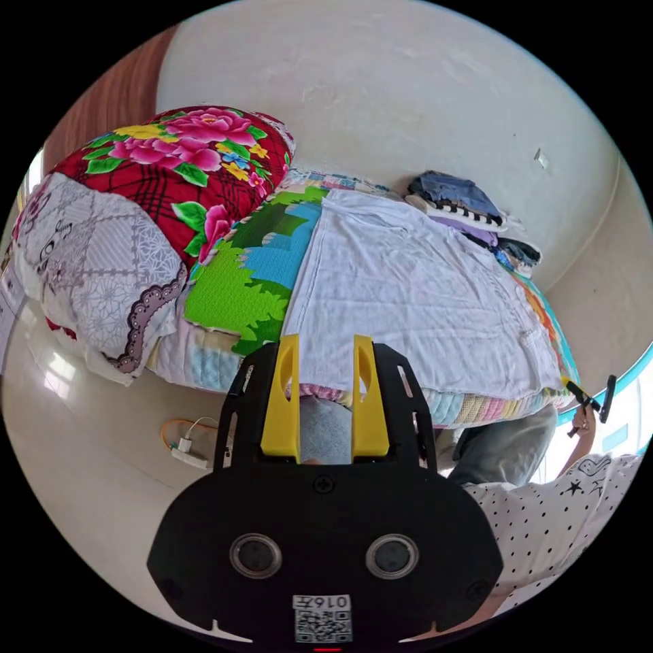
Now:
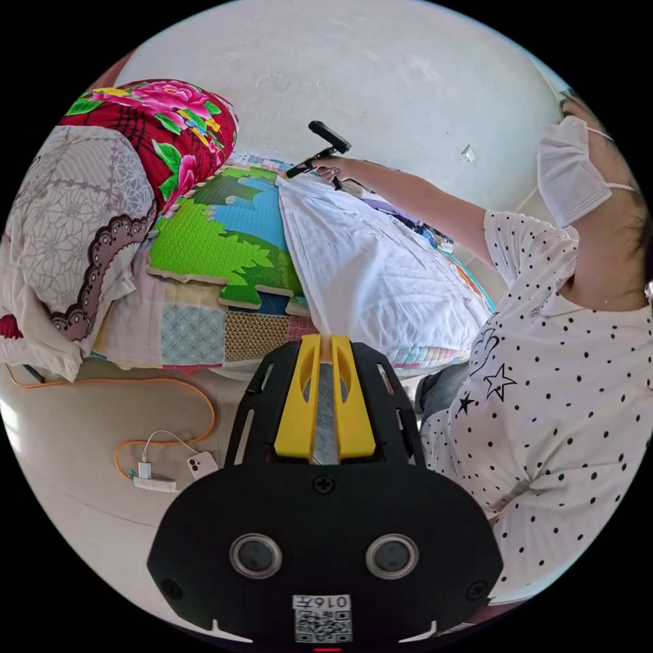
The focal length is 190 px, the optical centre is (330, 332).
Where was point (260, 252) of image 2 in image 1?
[278, 303]
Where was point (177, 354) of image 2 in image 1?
[205, 383]
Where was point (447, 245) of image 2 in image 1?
[524, 269]
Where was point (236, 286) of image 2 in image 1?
[247, 341]
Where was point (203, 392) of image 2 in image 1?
hidden
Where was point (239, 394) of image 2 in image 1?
hidden
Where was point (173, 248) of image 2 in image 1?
[204, 299]
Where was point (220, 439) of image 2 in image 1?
hidden
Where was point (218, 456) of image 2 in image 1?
hidden
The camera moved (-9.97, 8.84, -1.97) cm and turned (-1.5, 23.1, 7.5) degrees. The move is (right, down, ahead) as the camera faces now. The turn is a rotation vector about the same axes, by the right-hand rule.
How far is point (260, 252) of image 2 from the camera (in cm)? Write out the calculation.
Same point in image 1: (278, 303)
Lens distortion: too large to triangulate
Depth ≈ 27.1 cm
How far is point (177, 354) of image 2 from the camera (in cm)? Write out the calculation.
Same point in image 1: (205, 383)
Lens distortion: too large to triangulate
Depth ≈ 20.0 cm
